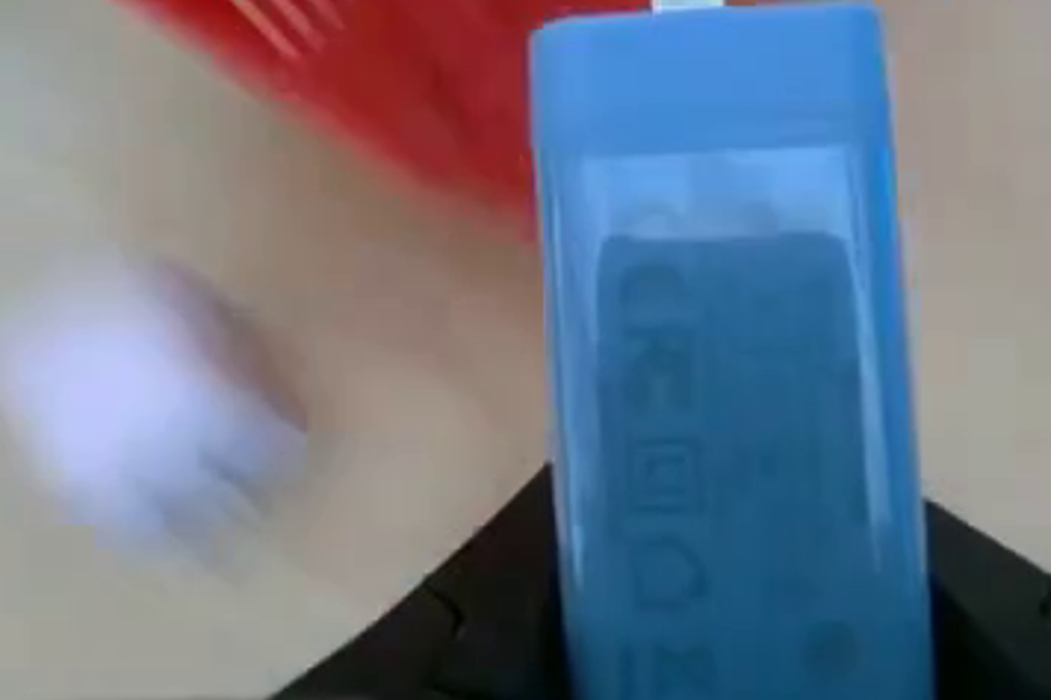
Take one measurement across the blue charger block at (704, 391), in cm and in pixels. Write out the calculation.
True size ≈ 2.7 cm
Edges: (556, 401), (906, 379)
Size in pixels = √((906 − 556)² + (401 − 379)²) = 351 px
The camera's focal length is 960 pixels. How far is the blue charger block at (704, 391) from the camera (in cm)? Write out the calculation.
Depth = focal length × true size ÷ size in pixels = 960 × 2.7 ÷ 351 = 7.4 cm
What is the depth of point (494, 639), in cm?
6.6
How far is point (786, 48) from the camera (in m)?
0.075
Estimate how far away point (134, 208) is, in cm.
23.9
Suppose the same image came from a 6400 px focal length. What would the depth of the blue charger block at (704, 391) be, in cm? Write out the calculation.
Depth = focal length × true size ÷ size in pixels = 6400 × 2.7 ÷ 351 = 49.2 cm
